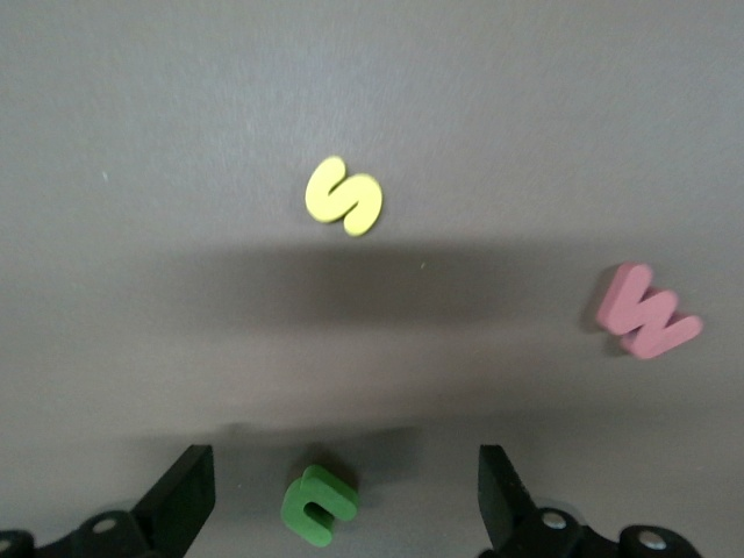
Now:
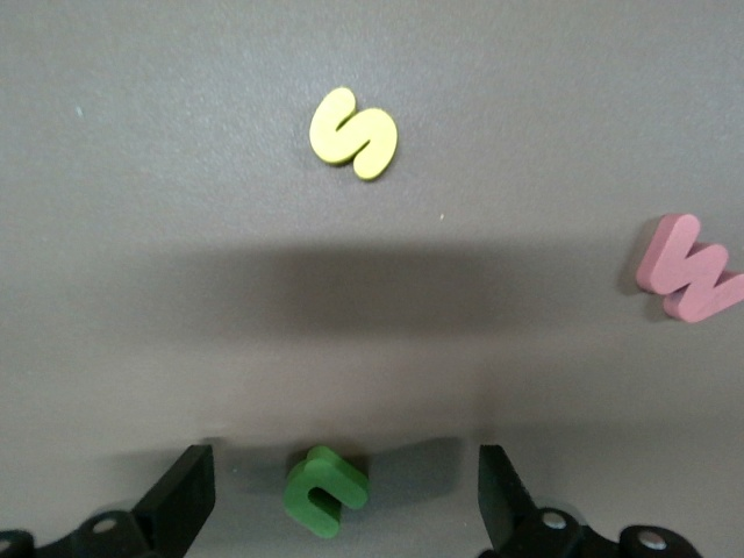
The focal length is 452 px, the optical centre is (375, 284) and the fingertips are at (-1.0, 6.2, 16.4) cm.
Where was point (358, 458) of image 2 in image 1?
[349, 469]
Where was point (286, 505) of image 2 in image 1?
[284, 517]
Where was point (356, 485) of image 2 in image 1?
[347, 501]
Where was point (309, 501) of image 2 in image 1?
[305, 514]
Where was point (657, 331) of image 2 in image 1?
[616, 364]
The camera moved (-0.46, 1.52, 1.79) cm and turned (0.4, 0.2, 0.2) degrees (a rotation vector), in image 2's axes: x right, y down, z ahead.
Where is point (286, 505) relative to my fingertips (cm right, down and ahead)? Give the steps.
Same point in image 1: (284, 517)
Lens distortion: small, but the point shifts too little to triangulate reliably
Estimated depth: about 14.4 cm
Right of the camera = (x - centre x) * depth / focal length = (286 - 375) * 14.4 / 452 = -2.8 cm
Down from the camera = (y - centre y) * depth / focal length = (505 - 284) * 14.4 / 452 = 7.0 cm
From the fingertips = (right, down, depth) - fingertips = (-2.8, 7.0, 14.4) - (-1.0, 6.2, 16.4) = (-1.8, 0.8, -2.0) cm
If I closed now, would that point be between the fingertips? yes
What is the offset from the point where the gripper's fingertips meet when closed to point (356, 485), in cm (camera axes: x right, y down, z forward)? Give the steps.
Same point in image 1: (347, 501)
Lens distortion: small
With the camera's turn undone = (347, 501) rotated by (-0.4, -0.2, -0.2) degrees = (346, 505)
Disparity in y = 505 - 485 = 20 px
Pixels from centre = 505 - 284 = 221 px
Depth = (focal length * move down - pixels from centre * move ahead) / disparity = (452 * 1.52 - 221 * 1.79) / 20 = (687.04 - 395.59) / 20 = 291.45 / 20 = 14.6 cm
Right of the camera = (x - centre x) * depth / focal length = (356 - 375) * 14.6 / 452 = -0.6 cm
Down from the camera = (y - centre y) * depth / focal length = (485 - 284) * 14.6 / 452 = 6.5 cm
From the fingertips = (right, down, depth) - fingertips = (-0.6, 6.5, 14.6) - (-1.0, 6.2, 16.4) = (0.4, 0.3, -1.8) cm
If I closed now, would that point be between the fingertips? yes
